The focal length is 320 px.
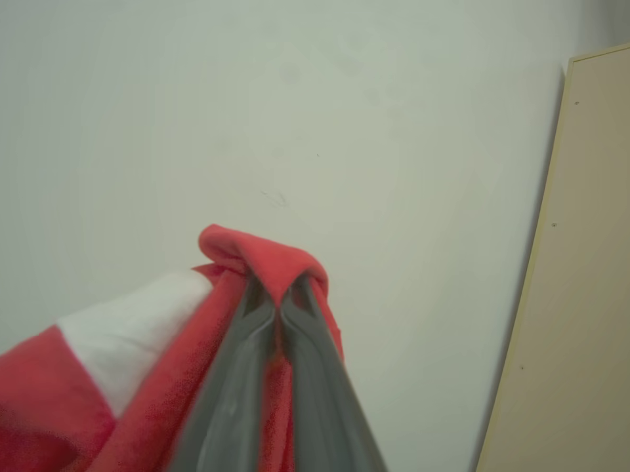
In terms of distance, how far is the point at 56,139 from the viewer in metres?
0.317

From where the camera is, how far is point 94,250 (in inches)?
13.43

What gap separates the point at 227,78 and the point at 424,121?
1.173 feet

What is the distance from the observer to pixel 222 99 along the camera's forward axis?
0.406 m

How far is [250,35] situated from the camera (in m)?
0.421

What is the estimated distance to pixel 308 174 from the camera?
18.50 inches

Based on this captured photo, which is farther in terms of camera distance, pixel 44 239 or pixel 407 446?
pixel 407 446

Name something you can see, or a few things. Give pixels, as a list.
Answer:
- white panel (124, 343)
- wooden panel (625, 262)

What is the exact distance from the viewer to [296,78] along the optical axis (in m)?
0.461

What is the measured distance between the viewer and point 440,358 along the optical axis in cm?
62.0

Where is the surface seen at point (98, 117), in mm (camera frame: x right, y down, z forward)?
(-236, -129, 337)

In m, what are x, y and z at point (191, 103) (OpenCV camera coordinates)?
(-0.150, -0.160, 0.387)

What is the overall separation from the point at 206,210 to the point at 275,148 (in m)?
0.129

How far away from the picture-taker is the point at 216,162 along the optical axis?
40.4cm

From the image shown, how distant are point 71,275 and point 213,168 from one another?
0.204 m

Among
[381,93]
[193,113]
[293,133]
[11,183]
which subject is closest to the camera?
[11,183]

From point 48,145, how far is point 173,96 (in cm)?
14.4

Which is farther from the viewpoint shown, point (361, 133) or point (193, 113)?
point (361, 133)
